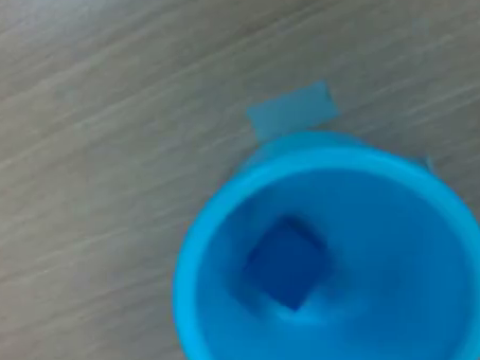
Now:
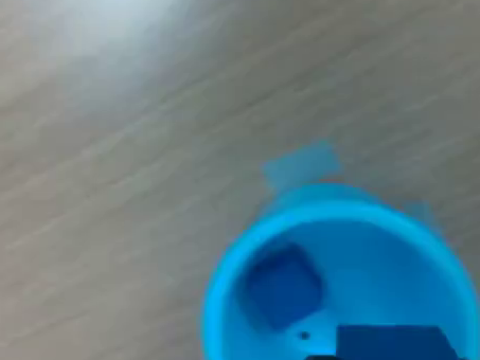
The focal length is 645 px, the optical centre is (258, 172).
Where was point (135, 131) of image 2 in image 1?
[97, 61]
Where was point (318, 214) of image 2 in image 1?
[317, 163]
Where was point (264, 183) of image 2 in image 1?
[248, 129]
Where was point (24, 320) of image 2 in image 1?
out of view
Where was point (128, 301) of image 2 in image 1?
[86, 259]
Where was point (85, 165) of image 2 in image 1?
[37, 99]
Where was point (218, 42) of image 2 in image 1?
out of view
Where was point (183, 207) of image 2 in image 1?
[153, 153]
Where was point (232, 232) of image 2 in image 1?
[209, 184]
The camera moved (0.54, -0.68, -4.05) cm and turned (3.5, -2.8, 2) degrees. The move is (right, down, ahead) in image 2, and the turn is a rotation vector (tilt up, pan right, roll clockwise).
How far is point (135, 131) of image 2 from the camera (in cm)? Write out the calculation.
Same point in image 1: (97, 61)
Lens distortion: small
Without the rotation = (97, 61) rotated by (-3.5, 2.8, -2) degrees = (128, 107)
Parallax in y = 107 − 131 = -24 px
Pixels from centre = 107 − 172 = -65 px
Depth = (focal length × move down − pixels from centre × move ahead) ÷ parallax = (645 × (-0.68) − (-65) × (-4.05)) ÷ (-24) = (-438.6 − 263.25) ÷ (-24) = -701.85 ÷ (-24) = 29.2 cm
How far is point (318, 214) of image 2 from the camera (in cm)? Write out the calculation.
Same point in image 1: (317, 163)
Lens distortion: small
Without the rotation = (317, 163) rotated by (-3.5, 2.8, -2) degrees = (349, 200)
Parallax in x = 349 − 318 = 31 px
Pixels from centre = 349 − 258 = 91 px
Depth = (focal length × move right − pixels from centre × move ahead) ÷ parallax = (645 × 0.54 − 91 × (-4.05)) ÷ 31 = (348.3 − (-368.55)) ÷ 31 = 716.85 ÷ 31 = 23.1 cm
